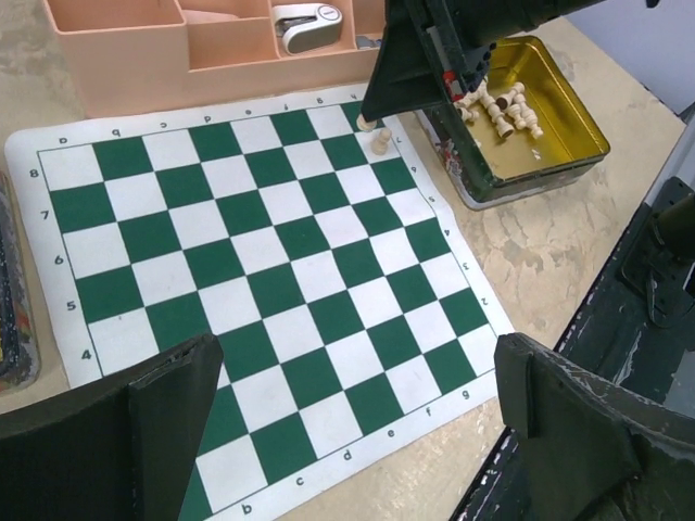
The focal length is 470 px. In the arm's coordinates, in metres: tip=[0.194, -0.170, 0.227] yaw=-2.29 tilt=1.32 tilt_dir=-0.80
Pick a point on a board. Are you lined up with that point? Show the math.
Board: at (223, 217)
Spot straight below the gripper: (285, 433)
Offset right in the picture: about -0.068 m
Offset up in the picture: about 0.163 m
Picture right, in the arm's axes = (cos(yaw), sin(yaw)) = (cos(-2.29), sin(-2.29)) = (-0.659, -0.752)
Picture up, in the arm's axes = (-sin(yaw), cos(yaw)) = (0.752, -0.659)
Move = offset right * picture right + offset up * picture up = -0.068 * (-0.659, -0.752) + 0.163 * (0.752, -0.659) = (0.167, -0.056) m
New position = tip + move = (0.194, -0.170) + (0.167, -0.056) = (0.361, -0.226) m
Length of the move = sqrt(0.167^2 + (-0.056)^2) = 0.176 m
Lined up (within 0.02 m)? 0.176 >= 0.02, so no
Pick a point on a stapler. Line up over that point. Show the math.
Stapler: at (315, 26)
Spot straight below the gripper: (285, 433)
Offset right in the picture: about -0.017 m (measured parallel to the ground, though from here the point appears right of the landing spot)
Offset up in the picture: about 0.347 m
Picture right, in the arm's axes = (cos(yaw), sin(yaw)) = (cos(-2.29), sin(-2.29)) = (-0.659, -0.752)
Picture up, in the arm's axes = (-sin(yaw), cos(yaw)) = (0.752, -0.659)
Move = offset right * picture right + offset up * picture up = -0.017 * (-0.659, -0.752) + 0.347 * (0.752, -0.659) = (0.272, -0.216) m
New position = tip + move = (0.194, -0.170) + (0.272, -0.216) = (0.466, -0.386) m
Length of the move = sqrt(0.272^2 + (-0.216)^2) = 0.347 m
Already lined up (within 0.02 m)? 0.347 >= 0.02, so no
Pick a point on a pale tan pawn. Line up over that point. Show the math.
Pale tan pawn: at (382, 138)
Spot straight below the gripper: (285, 433)
Offset right in the picture: about 0.060 m
Offset up in the picture: about 0.264 m
Picture right, in the arm's axes = (cos(yaw), sin(yaw)) = (cos(-2.29), sin(-2.29)) = (-0.659, -0.752)
Picture up, in the arm's axes = (-sin(yaw), cos(yaw)) = (0.752, -0.659)
Move = offset right * picture right + offset up * picture up = 0.060 * (-0.659, -0.752) + 0.264 * (0.752, -0.659) = (0.159, -0.219) m
New position = tip + move = (0.194, -0.170) + (0.159, -0.219) = (0.353, -0.389) m
Length of the move = sqrt(0.159^2 + (-0.219)^2) = 0.271 m
Already lined up (within 0.02 m)? 0.271 >= 0.02, so no
